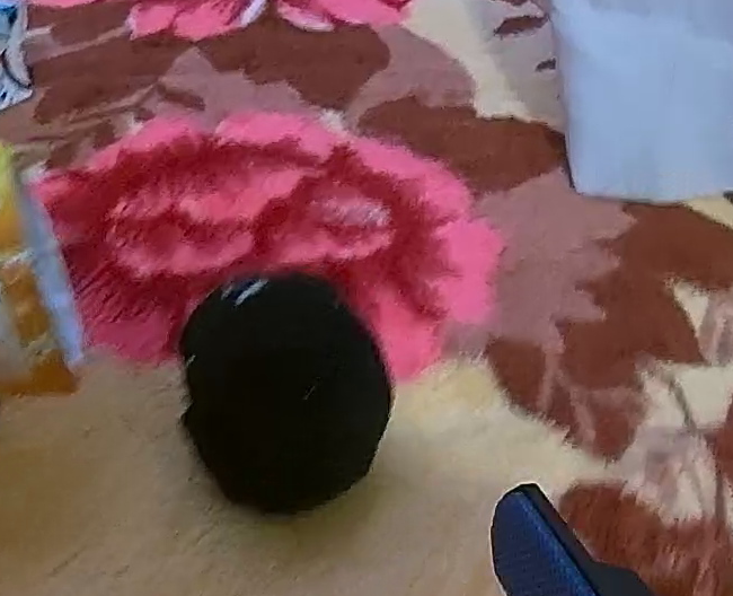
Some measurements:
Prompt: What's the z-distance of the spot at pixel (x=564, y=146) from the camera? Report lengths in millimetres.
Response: It's roughly 370 mm from the lens.

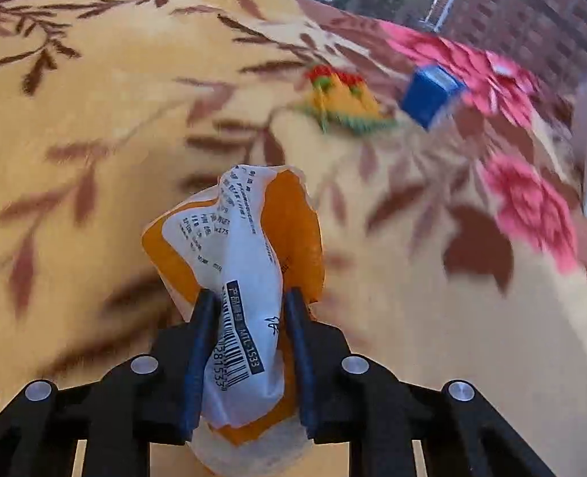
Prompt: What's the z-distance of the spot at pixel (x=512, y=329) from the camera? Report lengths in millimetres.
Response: It's roughly 237 mm from the lens.

